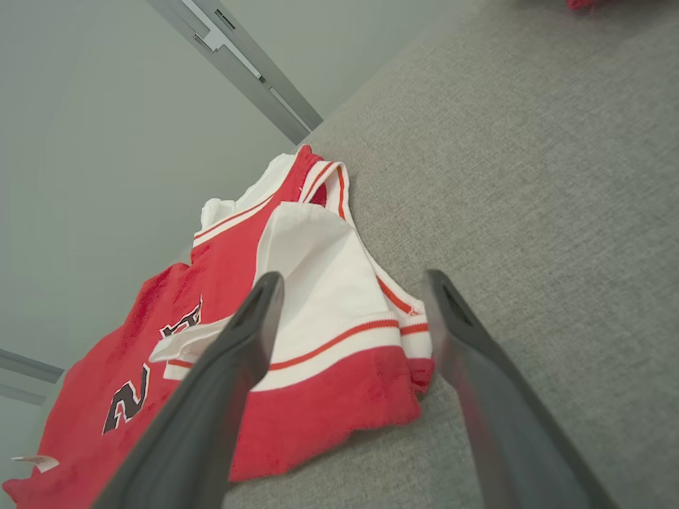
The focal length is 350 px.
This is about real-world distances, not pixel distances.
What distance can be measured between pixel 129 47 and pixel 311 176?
20.31 inches

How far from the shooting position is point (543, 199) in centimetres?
14.7

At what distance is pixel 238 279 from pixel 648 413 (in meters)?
0.234

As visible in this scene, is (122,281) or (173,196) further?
(122,281)

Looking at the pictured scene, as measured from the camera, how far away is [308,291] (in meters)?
0.192

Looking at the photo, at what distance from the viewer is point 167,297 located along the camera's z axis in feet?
1.059

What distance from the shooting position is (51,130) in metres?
0.603

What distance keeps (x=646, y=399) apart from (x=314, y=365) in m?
0.120

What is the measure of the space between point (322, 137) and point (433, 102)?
0.134 meters

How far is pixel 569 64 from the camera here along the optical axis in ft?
0.579

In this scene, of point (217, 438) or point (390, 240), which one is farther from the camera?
point (390, 240)

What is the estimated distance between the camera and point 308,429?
0.153 m

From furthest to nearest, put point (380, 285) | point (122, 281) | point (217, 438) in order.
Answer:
1. point (122, 281)
2. point (380, 285)
3. point (217, 438)

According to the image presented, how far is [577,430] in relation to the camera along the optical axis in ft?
0.343

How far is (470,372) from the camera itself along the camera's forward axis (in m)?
0.075

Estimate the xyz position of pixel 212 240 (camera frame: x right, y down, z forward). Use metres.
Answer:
(-0.118, -0.013, 0.326)

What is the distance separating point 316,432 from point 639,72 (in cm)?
21.1

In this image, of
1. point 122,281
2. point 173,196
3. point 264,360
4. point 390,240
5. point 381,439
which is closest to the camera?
point 264,360

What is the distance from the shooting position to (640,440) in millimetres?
95

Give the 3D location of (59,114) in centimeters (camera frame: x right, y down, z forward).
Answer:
(-48.4, -24.2, 59.0)

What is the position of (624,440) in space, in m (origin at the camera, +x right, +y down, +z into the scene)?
(0.082, 0.053, 0.097)

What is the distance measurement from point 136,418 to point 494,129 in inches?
12.45
